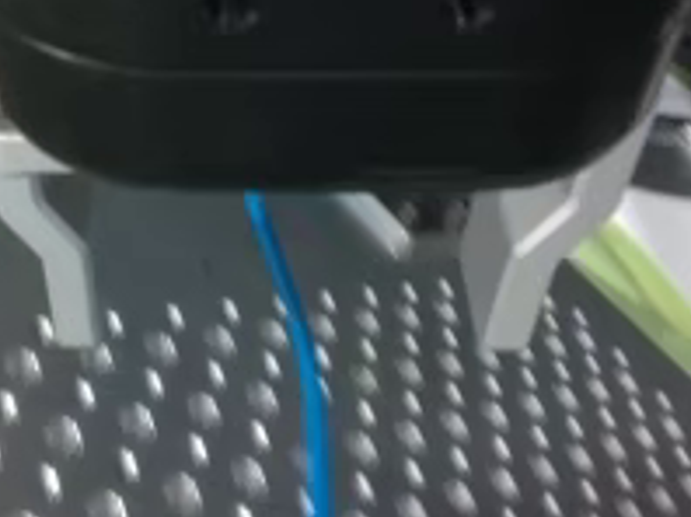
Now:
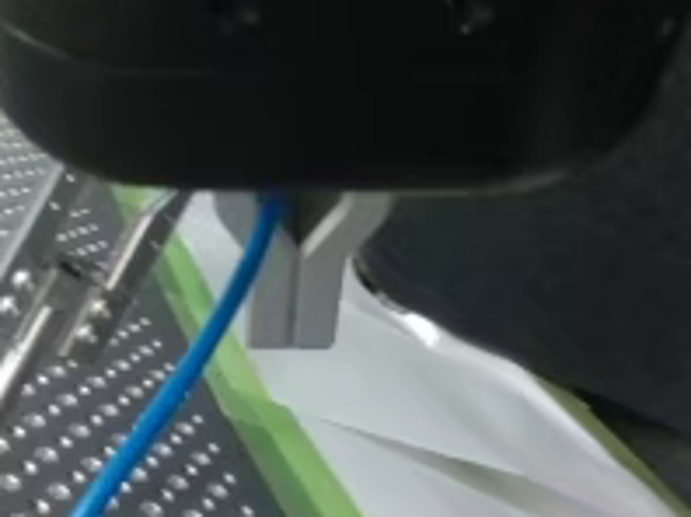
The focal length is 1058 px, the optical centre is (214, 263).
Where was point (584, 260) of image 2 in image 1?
out of view
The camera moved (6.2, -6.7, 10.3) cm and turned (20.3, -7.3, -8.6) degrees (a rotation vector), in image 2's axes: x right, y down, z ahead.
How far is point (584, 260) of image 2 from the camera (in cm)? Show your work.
Same point in image 1: out of view, so can't triangulate
Depth by eye ≈ 84.2 cm
